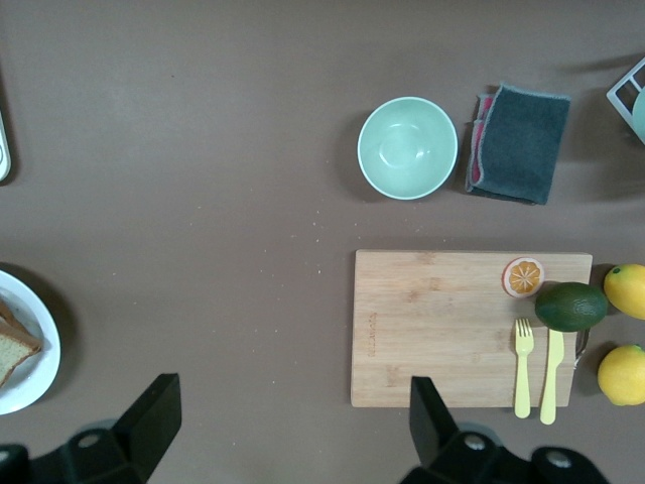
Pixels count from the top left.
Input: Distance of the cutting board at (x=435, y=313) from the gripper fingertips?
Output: 420 mm
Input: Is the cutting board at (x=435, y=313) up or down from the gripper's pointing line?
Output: down
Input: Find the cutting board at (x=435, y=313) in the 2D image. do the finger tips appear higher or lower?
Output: lower
